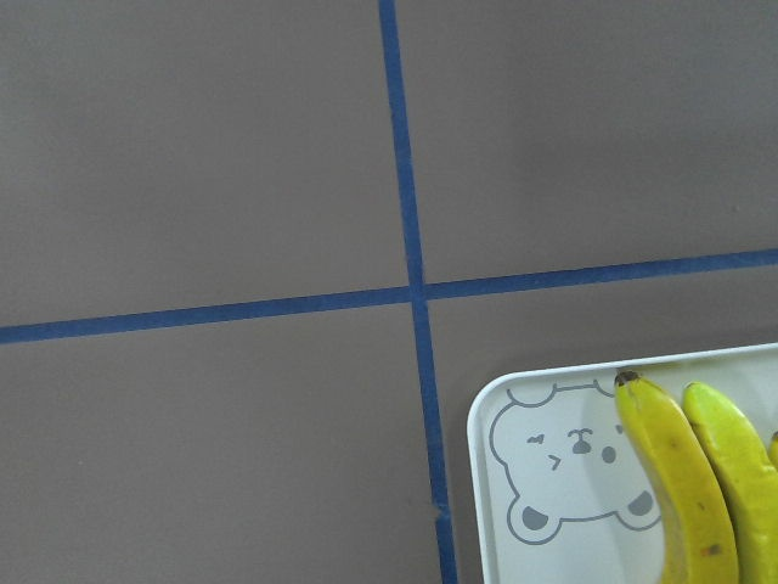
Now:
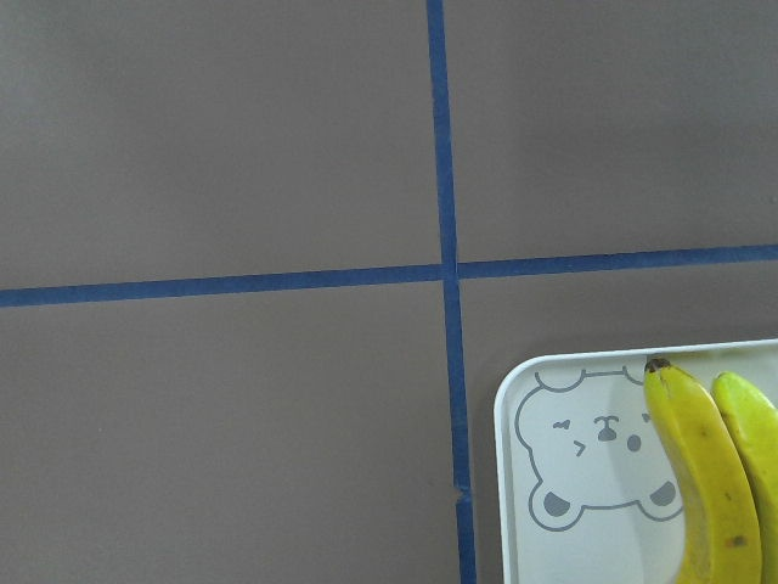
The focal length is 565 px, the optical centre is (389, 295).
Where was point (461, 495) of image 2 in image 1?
[440, 513]
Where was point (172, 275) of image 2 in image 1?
[145, 309]
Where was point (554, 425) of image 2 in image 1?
[529, 440]
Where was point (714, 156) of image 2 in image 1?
[675, 167]
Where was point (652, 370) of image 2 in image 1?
[621, 383]
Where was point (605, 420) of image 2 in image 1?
[579, 433]
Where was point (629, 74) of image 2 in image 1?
[586, 91]
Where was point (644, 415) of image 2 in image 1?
[618, 426]
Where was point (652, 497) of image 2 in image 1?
[629, 506]
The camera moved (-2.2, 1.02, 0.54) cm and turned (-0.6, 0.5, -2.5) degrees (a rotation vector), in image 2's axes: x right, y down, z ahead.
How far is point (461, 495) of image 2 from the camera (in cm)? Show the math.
Match in image 1: (440, 513)
Lens distortion: small
Without the rotation = (440, 513) rotated by (0.6, -0.5, 2.5) degrees = (425, 508)
Disparity in x = 425 - 461 = -36 px
Pixels from centre = 425 - 389 = 36 px
Depth = (focal length * move right - pixels from centre * move ahead) / disparity = (565 * (-2.2) - 36 * 0.54) / (-36) = (-1243 - 19.44) / (-36) = -1262.44 / (-36) = 35.1 cm
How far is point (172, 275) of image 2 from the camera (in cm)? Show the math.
Match in image 1: (145, 309)
Lens distortion: small
Without the rotation = (145, 309) rotated by (0.6, -0.5, 2.5) degrees = (139, 292)
Disparity in x = 139 - 172 = -33 px
Pixels from centre = 139 - 389 = -250 px
Depth = (focal length * move right - pixels from centre * move ahead) / disparity = (565 * (-2.2) - (-250) * 0.54) / (-33) = (-1243 - (-135)) / (-33) = -1108 / (-33) = 33.6 cm
